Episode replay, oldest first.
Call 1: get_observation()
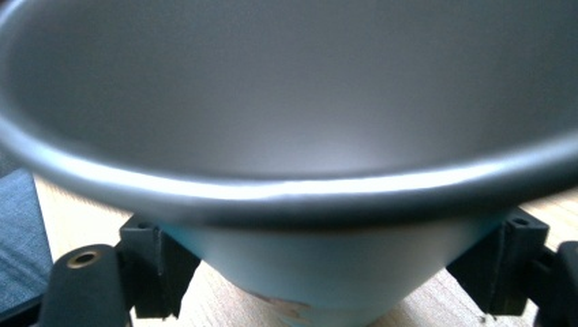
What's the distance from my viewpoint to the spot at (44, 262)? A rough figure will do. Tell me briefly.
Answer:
Roughly 10 inches from the viewpoint.
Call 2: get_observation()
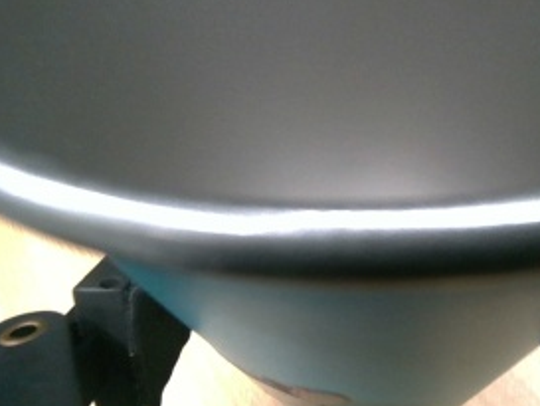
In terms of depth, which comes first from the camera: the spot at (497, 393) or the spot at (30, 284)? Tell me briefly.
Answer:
Closer: the spot at (497, 393)
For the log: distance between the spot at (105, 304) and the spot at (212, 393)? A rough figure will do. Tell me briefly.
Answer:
4 inches or so.
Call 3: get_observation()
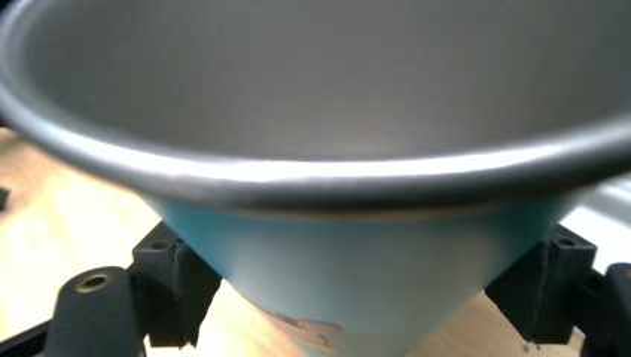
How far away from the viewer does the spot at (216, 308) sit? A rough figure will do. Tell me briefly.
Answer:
The spot at (216, 308) sits about 7 inches away.
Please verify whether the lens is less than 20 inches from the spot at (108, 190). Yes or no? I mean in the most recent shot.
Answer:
yes
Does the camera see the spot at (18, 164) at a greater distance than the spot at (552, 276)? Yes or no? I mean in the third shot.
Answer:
yes
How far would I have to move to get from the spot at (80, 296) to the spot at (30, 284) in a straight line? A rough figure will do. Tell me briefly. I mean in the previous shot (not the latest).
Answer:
Just about 6 inches.
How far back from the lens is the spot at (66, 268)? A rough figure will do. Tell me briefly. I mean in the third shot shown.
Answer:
8 inches from the camera.
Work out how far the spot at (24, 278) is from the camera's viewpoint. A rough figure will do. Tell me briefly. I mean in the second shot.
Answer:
About 8 inches.
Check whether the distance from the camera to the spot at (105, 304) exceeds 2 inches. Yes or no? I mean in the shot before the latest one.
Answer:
yes
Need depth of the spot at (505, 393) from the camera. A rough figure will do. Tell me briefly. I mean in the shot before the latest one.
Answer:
Looks like 5 inches.
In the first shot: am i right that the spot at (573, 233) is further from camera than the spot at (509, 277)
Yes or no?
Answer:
yes
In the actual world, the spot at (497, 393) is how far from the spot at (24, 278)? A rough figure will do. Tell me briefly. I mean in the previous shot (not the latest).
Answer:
It's about 8 inches.
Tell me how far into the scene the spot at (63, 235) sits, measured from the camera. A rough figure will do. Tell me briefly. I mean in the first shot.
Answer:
Its depth is about 6 inches.
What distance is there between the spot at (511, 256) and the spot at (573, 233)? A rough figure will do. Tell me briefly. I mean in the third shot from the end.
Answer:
~4 inches
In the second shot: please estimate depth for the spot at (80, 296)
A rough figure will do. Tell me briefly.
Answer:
Somewhere near 3 inches.
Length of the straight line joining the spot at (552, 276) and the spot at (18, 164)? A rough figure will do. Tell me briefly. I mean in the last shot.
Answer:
Just about 15 inches.
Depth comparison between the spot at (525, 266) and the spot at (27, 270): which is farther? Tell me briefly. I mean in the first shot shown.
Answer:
The spot at (27, 270).
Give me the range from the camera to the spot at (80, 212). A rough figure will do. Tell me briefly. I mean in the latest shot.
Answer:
Approximately 10 inches.
